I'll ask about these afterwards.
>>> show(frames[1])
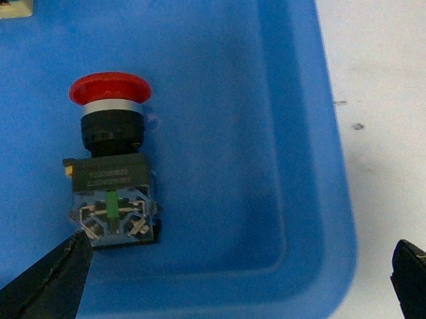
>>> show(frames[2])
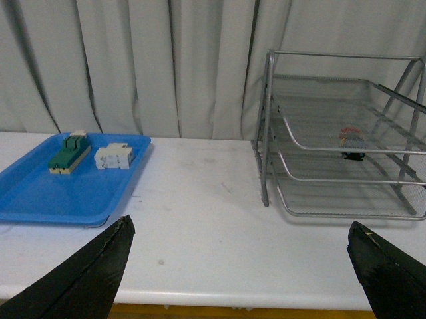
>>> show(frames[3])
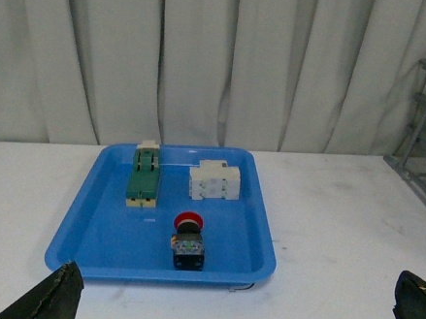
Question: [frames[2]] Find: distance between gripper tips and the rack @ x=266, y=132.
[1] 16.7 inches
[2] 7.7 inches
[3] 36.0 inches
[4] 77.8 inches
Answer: [1]

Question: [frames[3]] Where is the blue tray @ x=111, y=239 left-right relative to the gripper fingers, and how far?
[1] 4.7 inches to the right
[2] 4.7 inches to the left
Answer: [2]

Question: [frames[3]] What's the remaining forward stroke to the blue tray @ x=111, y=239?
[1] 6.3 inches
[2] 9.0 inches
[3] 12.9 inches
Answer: [3]

